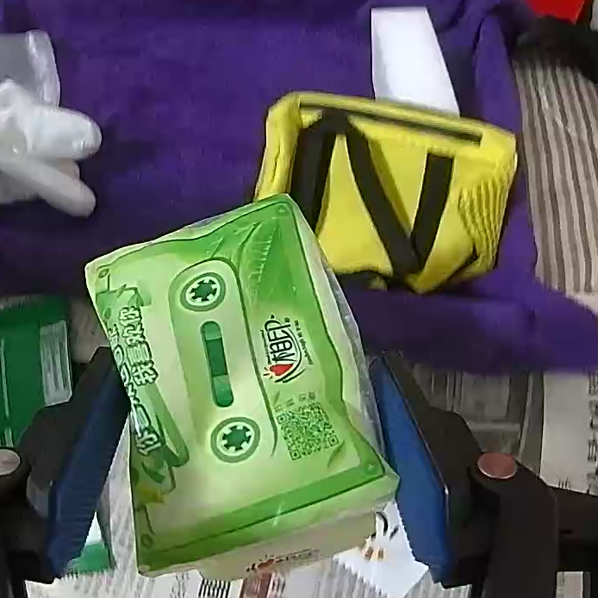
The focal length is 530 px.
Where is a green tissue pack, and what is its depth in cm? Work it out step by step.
Location: (238, 381)
Edges: (130, 424), (365, 358)
Size in the image = √((365 - 130)² + (424 - 358)²) = 244 px
Actual size ≈ 4.9 cm
Distance = focal length · actual size / size in the image = 530 · 4.9 / 244 = 10.6 cm
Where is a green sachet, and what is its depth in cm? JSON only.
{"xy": [18, 364], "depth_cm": 21.8}
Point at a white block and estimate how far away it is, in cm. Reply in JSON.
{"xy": [410, 54], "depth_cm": 23.3}
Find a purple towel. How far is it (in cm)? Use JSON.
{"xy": [203, 80], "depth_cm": 31.0}
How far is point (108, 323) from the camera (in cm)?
11.1
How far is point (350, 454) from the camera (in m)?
0.090
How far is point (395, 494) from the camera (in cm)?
8.7
